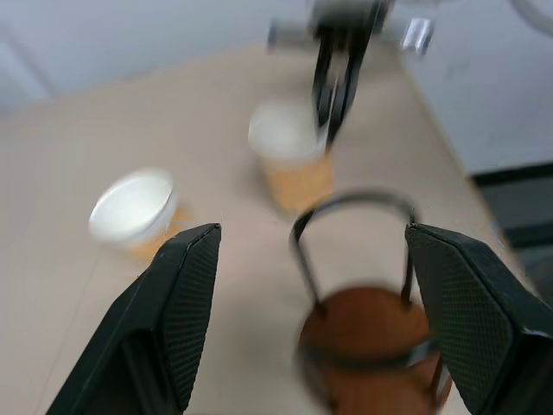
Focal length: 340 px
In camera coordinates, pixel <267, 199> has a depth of 14.6 in.
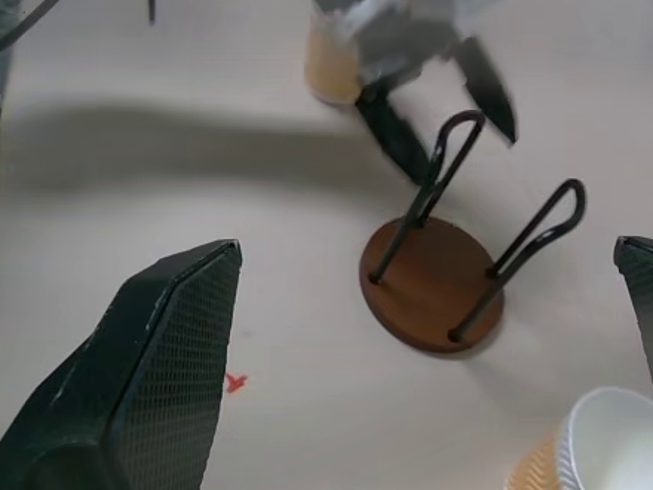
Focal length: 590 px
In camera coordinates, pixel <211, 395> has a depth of 3.5 in.
